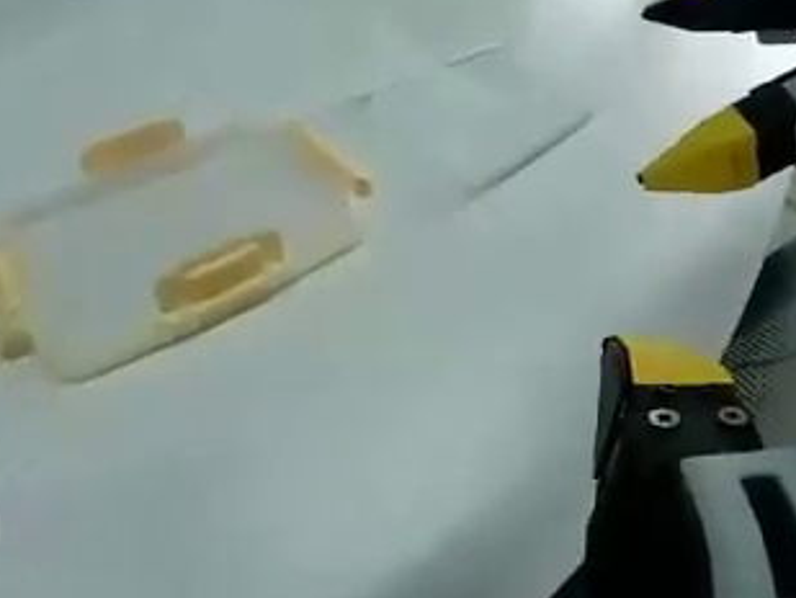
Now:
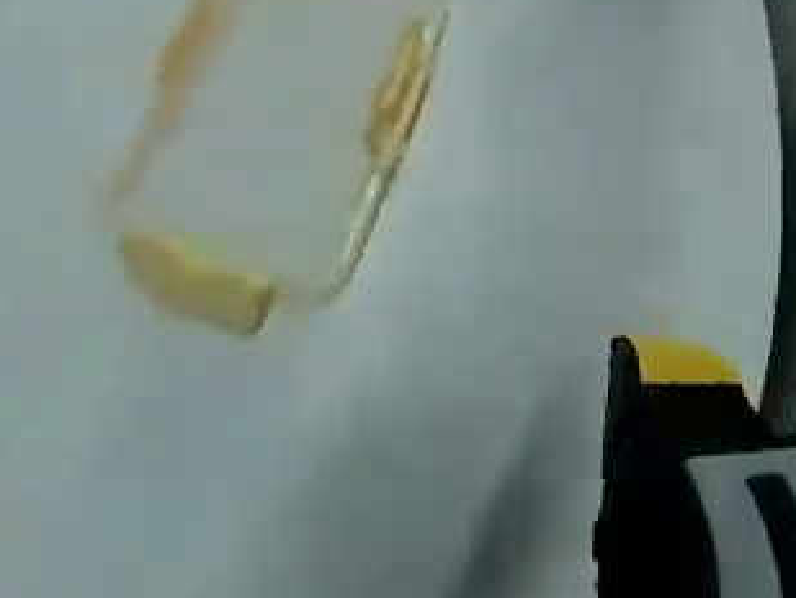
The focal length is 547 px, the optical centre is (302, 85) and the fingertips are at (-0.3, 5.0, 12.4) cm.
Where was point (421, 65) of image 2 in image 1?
[264, 272]
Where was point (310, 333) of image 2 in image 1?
[42, 396]
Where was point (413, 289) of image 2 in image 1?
[122, 417]
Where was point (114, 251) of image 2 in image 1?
out of view
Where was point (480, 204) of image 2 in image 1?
[223, 399]
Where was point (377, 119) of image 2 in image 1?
[178, 281]
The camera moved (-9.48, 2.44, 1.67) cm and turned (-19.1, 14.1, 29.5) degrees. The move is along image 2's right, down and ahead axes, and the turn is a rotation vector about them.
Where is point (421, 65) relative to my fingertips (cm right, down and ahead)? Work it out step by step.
In image 1: (264, 272)
Lens distortion: small
With the camera's turn undone = (264, 272) rotated by (19.1, -14.1, -29.5) degrees = (186, 121)
Parallax in x = 186 - 421 = -235 px
Pixels from centre = 186 - 302 = -116 px
Depth = (focal length × move right - pixels from centre × move ahead) / parallax = (547 × (-9.48) - (-116) × 1.67) / (-235) = (-5185.56 - (-193.72)) / (-235) = -4991.84 / (-235) = 21.2 cm
Right of the camera = (x - centre x) × depth / focal length = (421 - 302) × 21.2 / 547 = 4.6 cm
Down from the camera = (y - centre y) × depth / focal length = (65 - 85) × 21.2 / 547 = -0.8 cm
Offset = (right, down, depth) - fingertips = (4.6, -0.8, 21.2) - (-0.3, 5.0, 12.4) = (4.9, -5.8, 8.8) cm
Is that point where the fingertips would close? no
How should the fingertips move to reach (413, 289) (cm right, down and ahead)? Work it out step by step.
In image 1: (122, 417)
Lens distortion: significant, but it mostly cancels in the depth
With the camera's turn undone = (122, 417) rotated by (19.1, -14.1, -29.5) degrees = (141, 294)
Parallax in x = 141 - 413 = -272 px
Pixels from centre = 141 - 302 = -161 px
Depth = (focal length × move right - pixels from centre × move ahead) / parallax = (547 × (-9.48) - (-161) × 1.67) / (-272) = (-5185.56 - (-268.87)) / (-272) = -4916.69 / (-272) = 18.1 cm
Right of the camera ≈ 3.9 cm
Down from the camera ≈ 7.2 cm
Offset = (right, down, depth) - fingertips = (3.9, 7.2, 18.1) - (-0.3, 5.0, 12.4) = (4.2, 2.2, 5.7) cm
Is that point where the fingertips would close? no
